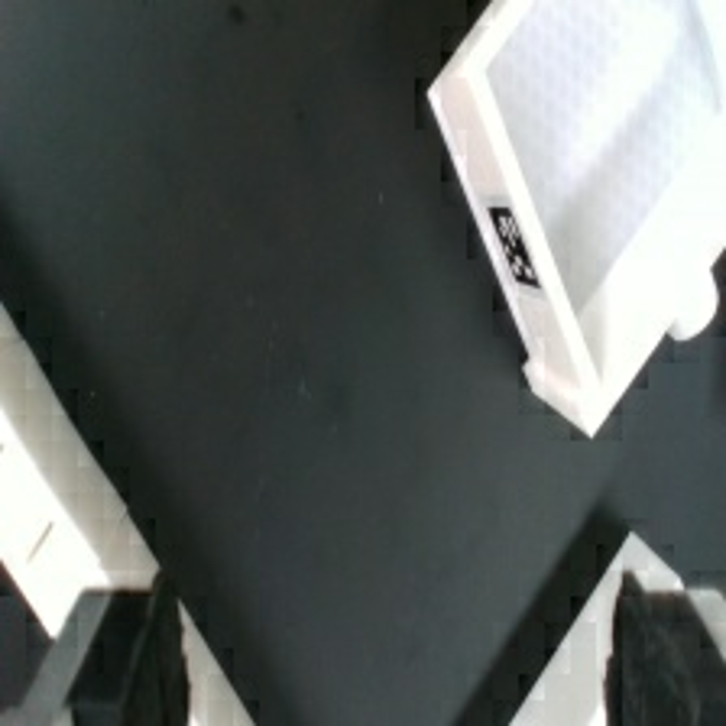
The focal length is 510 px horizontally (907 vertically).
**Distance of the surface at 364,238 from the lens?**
approximately 200 mm

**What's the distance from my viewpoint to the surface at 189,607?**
approximately 201 mm

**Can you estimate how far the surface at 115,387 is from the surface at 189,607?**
approximately 56 mm

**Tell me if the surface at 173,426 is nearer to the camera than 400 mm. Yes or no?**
yes

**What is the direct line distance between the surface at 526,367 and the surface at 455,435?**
approximately 33 mm

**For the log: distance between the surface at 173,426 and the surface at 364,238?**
approximately 84 mm

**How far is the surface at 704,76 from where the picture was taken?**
approximately 205 mm

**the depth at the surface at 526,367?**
approximately 207 mm

